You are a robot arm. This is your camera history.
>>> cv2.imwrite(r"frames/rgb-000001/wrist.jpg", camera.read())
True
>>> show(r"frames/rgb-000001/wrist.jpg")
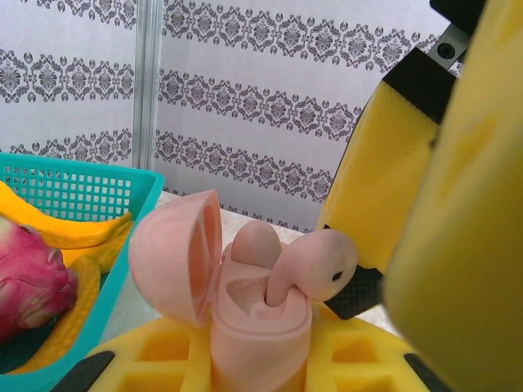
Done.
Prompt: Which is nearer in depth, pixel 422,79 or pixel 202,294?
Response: pixel 202,294

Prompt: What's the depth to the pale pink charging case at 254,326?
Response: 58 mm

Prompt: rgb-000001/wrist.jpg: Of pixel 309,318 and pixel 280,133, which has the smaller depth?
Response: pixel 309,318

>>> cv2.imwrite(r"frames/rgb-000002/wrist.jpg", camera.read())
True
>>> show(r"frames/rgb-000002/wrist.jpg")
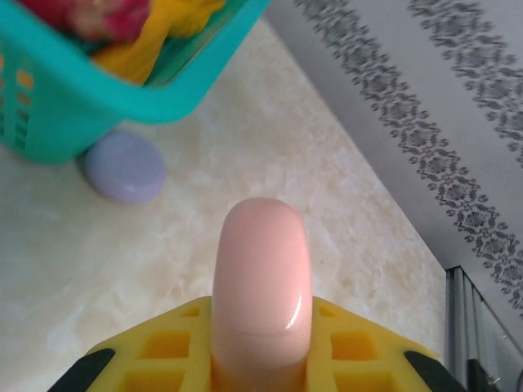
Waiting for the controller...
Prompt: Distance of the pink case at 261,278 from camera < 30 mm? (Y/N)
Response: N

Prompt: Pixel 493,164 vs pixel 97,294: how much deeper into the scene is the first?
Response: 357 mm

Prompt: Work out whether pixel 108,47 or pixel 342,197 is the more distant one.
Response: pixel 342,197

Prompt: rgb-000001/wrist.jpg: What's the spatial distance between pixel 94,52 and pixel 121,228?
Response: 357 mm

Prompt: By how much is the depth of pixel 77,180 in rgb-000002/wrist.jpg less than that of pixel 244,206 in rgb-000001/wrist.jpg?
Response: 535 mm

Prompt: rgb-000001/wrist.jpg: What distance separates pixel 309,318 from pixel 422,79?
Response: 72 mm

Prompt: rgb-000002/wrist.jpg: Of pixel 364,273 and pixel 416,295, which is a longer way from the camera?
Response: pixel 416,295

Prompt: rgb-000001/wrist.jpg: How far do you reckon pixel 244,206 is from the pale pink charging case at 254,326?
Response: 667 mm

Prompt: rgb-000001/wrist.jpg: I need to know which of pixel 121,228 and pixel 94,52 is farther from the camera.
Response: pixel 94,52

